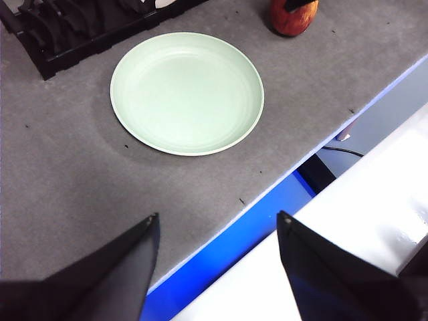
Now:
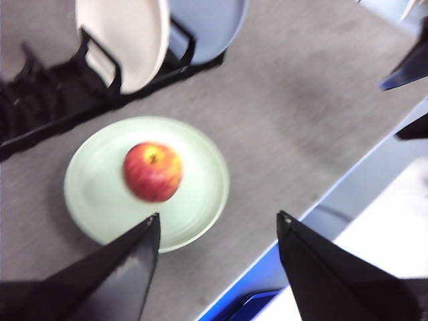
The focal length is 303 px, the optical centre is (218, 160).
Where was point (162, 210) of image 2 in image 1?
[203, 119]
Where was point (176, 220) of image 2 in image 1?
[216, 130]
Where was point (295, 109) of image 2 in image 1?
[333, 24]
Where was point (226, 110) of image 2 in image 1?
[260, 27]
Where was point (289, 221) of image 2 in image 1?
on the gripper
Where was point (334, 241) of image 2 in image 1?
[371, 151]
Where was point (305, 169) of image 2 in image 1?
[343, 84]
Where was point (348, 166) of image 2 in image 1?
[389, 80]
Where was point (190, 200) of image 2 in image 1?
[228, 112]
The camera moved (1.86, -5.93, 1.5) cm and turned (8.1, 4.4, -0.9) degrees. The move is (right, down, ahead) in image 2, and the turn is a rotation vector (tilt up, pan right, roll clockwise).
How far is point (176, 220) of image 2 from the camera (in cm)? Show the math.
In image 1: (216, 130)
Lens distortion: small
Without the rotation = (216, 130) rotated by (-8.1, -4.4, 0.9) degrees = (193, 173)
Disparity in y = 173 - 220 = -47 px
Pixels from centre = 173 - 160 = 13 px
Depth = (focal length * move down - pixels from centre * move ahead) / disparity = (303 * (-5.93) - 13 * 1.5) / (-47) = (-1796.79 - 19.5) / (-47) = -1816.29 / (-47) = 38.6 cm
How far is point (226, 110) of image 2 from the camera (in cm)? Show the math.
In image 1: (260, 27)
Lens distortion: small
Without the rotation = (260, 27) rotated by (-8.1, -4.4, 0.9) degrees = (237, 77)
Disparity in y = 77 - 110 = -33 px
Pixels from centre = 77 - 160 = -83 px
Depth = (focal length * move down - pixels from centre * move ahead) / disparity = (303 * (-5.93) - (-83) * 1.5) / (-33) = (-1796.79 - (-124.5)) / (-33) = -1672.29 / (-33) = 50.7 cm
